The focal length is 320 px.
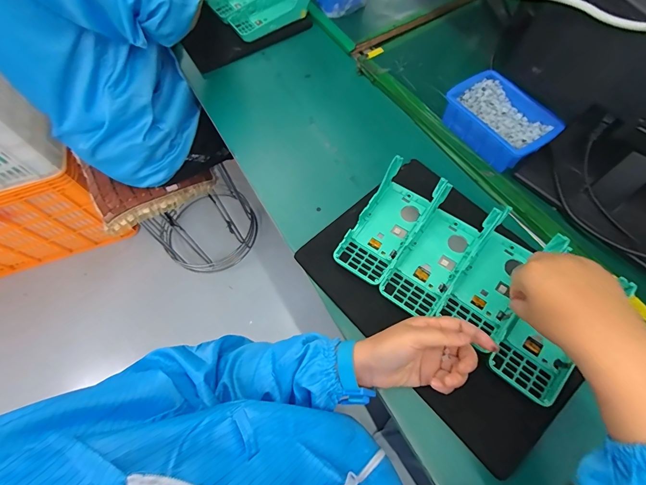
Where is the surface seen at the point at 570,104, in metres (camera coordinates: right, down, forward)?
(0.325, -0.181, 0.423)

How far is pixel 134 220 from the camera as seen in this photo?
78.4cm

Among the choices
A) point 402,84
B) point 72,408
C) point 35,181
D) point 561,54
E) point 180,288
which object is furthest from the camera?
point 180,288

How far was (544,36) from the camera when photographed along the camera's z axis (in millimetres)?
419

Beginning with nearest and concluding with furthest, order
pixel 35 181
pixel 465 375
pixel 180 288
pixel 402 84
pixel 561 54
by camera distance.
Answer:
pixel 465 375
pixel 561 54
pixel 402 84
pixel 35 181
pixel 180 288

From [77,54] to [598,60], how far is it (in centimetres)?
71.6

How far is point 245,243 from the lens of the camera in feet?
3.98

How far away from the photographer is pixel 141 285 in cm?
133.5

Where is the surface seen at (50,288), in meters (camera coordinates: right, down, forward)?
(-1.067, 0.181, 1.260)

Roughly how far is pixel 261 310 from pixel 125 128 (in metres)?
0.99

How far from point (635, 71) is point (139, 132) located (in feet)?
2.42

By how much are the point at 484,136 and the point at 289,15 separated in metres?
0.47

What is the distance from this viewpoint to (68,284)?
1.27m

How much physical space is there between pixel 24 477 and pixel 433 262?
41.6 centimetres

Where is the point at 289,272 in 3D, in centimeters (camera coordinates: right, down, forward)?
(-14.6, 13.1, 140.4)

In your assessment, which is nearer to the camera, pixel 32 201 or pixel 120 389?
pixel 120 389

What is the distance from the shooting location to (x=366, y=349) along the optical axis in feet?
1.15

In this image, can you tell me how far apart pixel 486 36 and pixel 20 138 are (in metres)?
1.14

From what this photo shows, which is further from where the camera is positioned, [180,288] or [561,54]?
[180,288]

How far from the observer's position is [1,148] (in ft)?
2.80

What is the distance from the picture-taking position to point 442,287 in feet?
1.36

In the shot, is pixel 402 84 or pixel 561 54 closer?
pixel 561 54

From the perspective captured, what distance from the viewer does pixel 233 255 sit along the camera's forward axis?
121.4 centimetres
